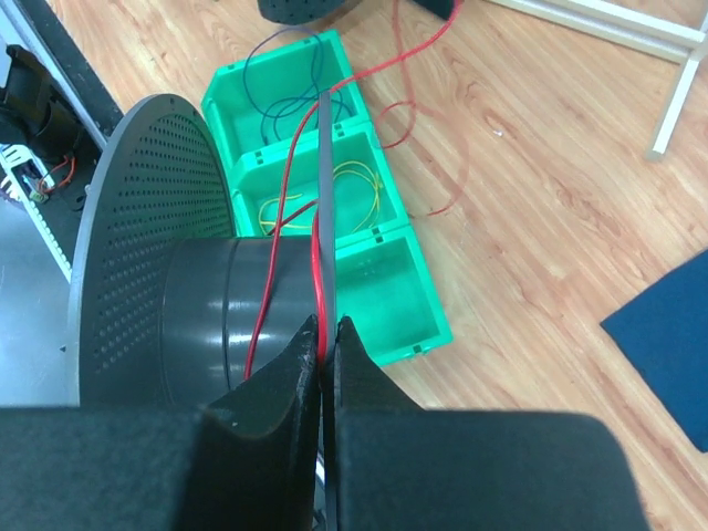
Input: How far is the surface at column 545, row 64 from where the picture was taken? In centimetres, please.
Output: 58.1
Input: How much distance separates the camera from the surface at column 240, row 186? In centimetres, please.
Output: 52.0
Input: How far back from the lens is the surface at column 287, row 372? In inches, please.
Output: 3.8
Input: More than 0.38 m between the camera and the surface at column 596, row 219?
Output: yes
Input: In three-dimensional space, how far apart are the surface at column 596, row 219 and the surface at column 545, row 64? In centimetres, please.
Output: 20.4
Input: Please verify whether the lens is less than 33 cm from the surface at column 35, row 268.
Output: no
